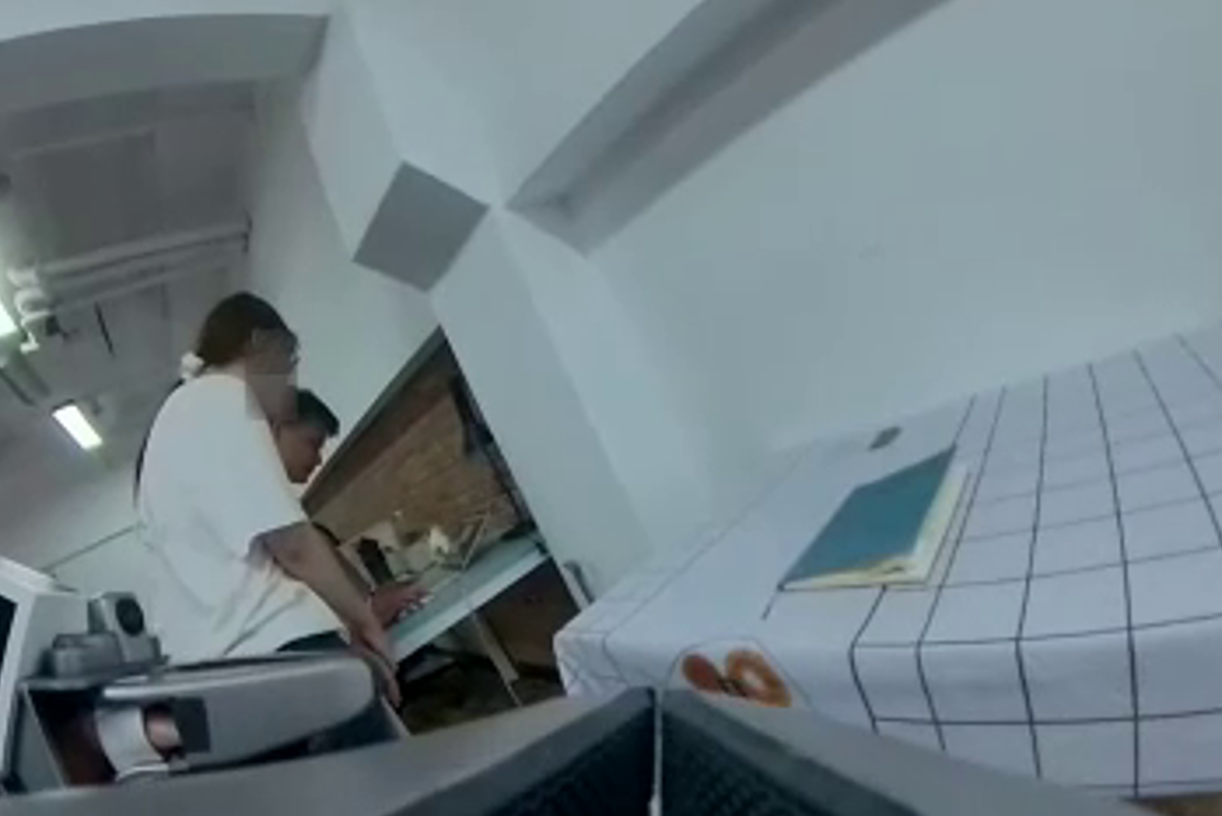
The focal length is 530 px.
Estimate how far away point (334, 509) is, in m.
3.405
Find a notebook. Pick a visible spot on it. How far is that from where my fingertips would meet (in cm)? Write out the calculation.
Where the fingertips would meet: at (630, 671), depth ≈ 10.7 cm
Notebook: at (877, 520), depth ≈ 50.5 cm
Ahead = object depth - fingertip depth = 50.5 - 10.7 = 39.8 cm
Right of the fingertips ≈ 22.1 cm
Down from the fingertips ≈ 4.5 cm
Straight-line distance = sqrt(ahead^2 + right^2 + down^2) = sqrt(39.8^2 + 22.1^2 + 4.5^2) = 45.7 cm
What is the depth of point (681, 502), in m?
1.140
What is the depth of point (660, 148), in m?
0.938
